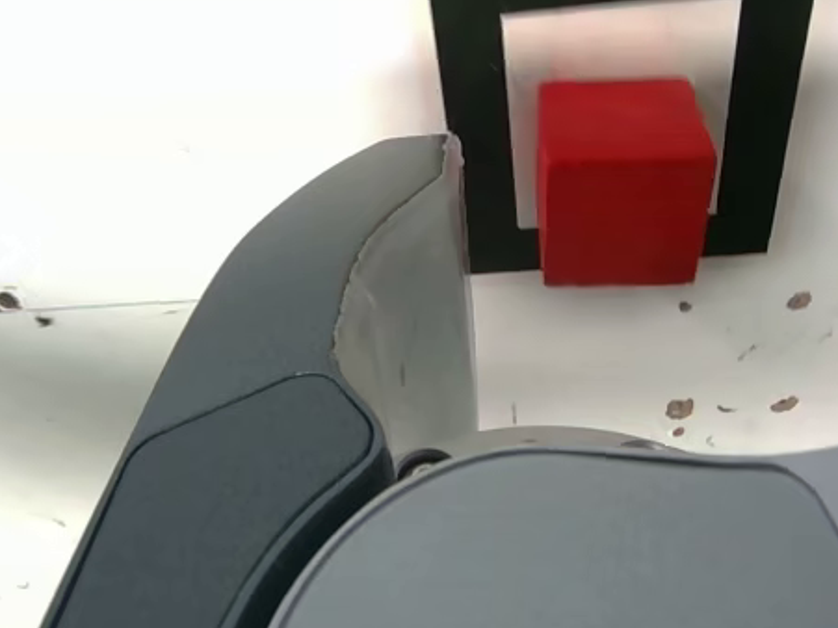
From this photo, how wide is the red cube seen at (628, 157)? (in cm)

4.0

